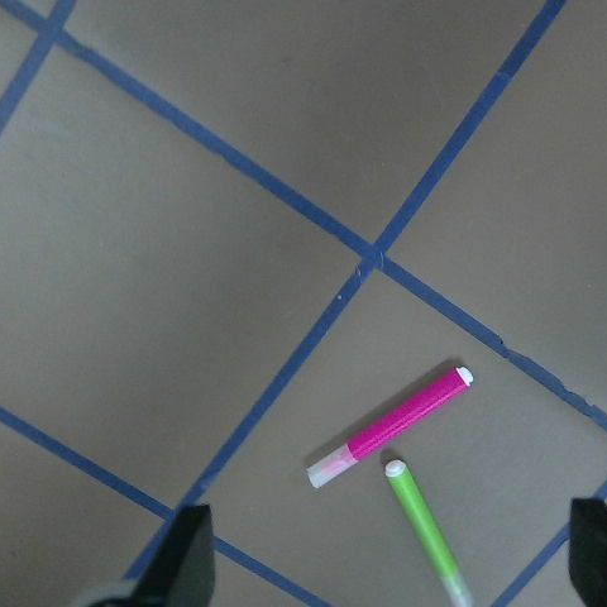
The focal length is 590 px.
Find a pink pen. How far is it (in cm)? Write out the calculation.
Location: (455, 382)
Endpoints: (310, 481), (469, 372)
Apparent size = √((469 − 310)² + (481 − 372)²) = 193 px
True size ≈ 13.2 cm
Distance = focal length × true size / apparent size = 590 × 13.2 / 193 = 40.4 cm
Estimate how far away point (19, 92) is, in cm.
34.7
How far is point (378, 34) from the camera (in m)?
0.34
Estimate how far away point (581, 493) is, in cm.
41.5
